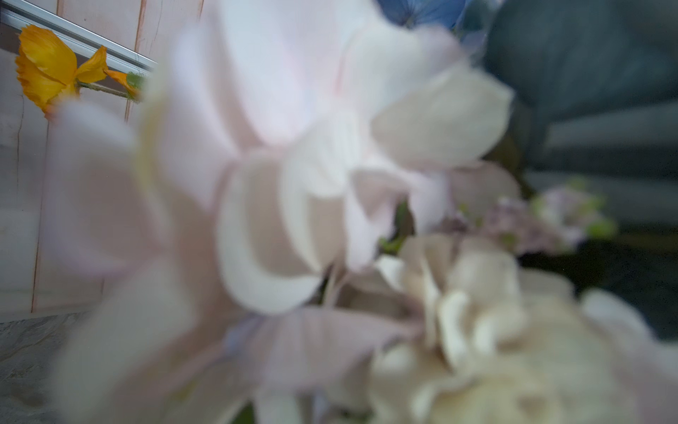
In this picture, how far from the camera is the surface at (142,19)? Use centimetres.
Roughly 34.0 centimetres
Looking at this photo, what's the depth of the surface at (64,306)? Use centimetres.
Roughly 39.6 centimetres
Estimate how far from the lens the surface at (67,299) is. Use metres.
Roughly 0.400 metres
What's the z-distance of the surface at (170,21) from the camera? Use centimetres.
Roughly 36.0 centimetres
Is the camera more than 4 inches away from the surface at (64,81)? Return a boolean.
True
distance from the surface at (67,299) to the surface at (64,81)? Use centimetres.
Roughly 39.9 centimetres
